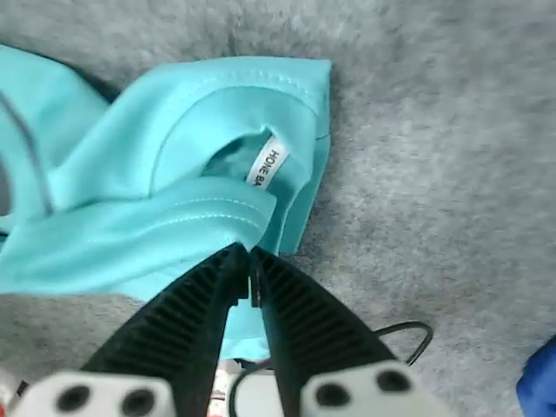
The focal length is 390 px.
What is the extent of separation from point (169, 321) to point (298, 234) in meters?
0.099

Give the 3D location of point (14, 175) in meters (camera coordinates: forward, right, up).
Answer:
(0.175, -0.115, 0.012)

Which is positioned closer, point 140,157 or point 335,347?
point 335,347

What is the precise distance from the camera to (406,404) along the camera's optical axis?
0.071 meters

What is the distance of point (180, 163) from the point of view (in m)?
0.152

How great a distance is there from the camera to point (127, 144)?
0.500 ft

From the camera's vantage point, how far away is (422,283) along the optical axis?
0.705ft

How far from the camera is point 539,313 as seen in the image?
22.6 centimetres

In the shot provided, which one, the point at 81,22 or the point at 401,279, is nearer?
the point at 81,22

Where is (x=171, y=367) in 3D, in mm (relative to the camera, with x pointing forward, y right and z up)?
(84, -22, -35)

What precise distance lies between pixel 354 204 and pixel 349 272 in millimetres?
45

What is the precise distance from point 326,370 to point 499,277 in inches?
6.53

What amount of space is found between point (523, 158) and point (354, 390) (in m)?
0.140

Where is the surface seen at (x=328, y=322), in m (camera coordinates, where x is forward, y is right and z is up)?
(0.098, 0.014, -0.030)

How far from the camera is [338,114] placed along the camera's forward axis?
0.158 m

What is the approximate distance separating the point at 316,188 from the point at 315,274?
0.061 meters

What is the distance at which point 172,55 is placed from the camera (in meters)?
0.146

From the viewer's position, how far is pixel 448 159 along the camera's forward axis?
0.169 m

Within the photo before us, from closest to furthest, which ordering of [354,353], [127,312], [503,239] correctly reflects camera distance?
[354,353], [503,239], [127,312]

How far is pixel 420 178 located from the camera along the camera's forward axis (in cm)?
17.5

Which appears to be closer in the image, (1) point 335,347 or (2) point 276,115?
(1) point 335,347

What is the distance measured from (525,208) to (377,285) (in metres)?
0.081

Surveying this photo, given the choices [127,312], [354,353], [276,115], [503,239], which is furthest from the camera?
[127,312]
